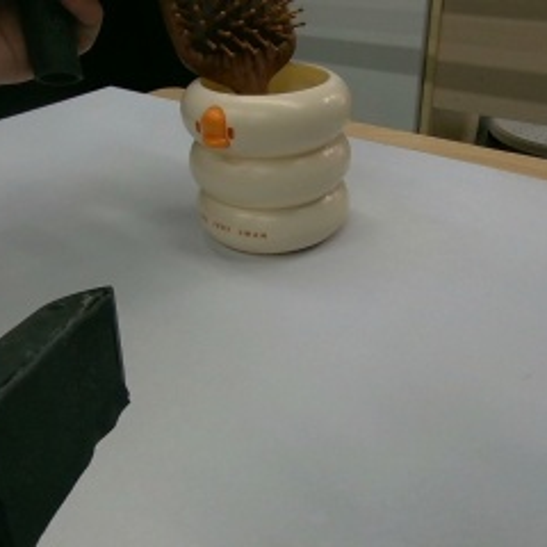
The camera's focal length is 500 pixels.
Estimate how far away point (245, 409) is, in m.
0.22
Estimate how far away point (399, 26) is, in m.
1.39
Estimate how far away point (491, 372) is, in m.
0.23
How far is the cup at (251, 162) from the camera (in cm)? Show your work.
True size ≈ 9.8 cm
Opposite edges: (193, 173), (350, 146)
Size in the image = √((350 - 193)² + (173 - 146)²) = 159 px
Depth = focal length × true size / size in the image = 500 × 9.8 / 159 = 30.8 cm
